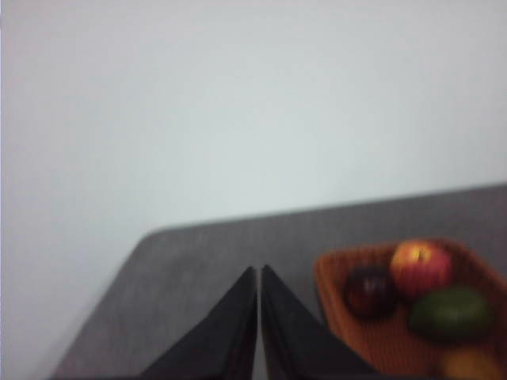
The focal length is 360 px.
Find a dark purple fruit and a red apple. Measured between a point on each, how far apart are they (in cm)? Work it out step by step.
Dark purple fruit: at (370, 296), depth ≈ 40.6 cm
Red apple: at (421, 269), depth ≈ 41.0 cm
Difference across the image ≈ 6.7 cm
Depth difference = 41.0 - 40.6 = 0.4 cm
Straight-line distance = √(difference across the image² + depth difference²) = √(6.7² + 0.4²) = 6.7 cm
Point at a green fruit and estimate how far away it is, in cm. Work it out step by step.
Location: (455, 313)
Edge pixels: (451, 286), (451, 341)
Apparent size = 341 - 286 = 55 px
Physical size ≈ 5.6 cm
Depth = focal length · physical size / apparent size = 360 · 5.6 / 55 = 36.7 cm
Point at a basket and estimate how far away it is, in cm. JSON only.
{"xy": [384, 340], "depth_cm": 39.9}
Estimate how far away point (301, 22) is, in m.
0.65
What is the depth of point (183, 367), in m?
0.07
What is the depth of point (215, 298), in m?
0.54
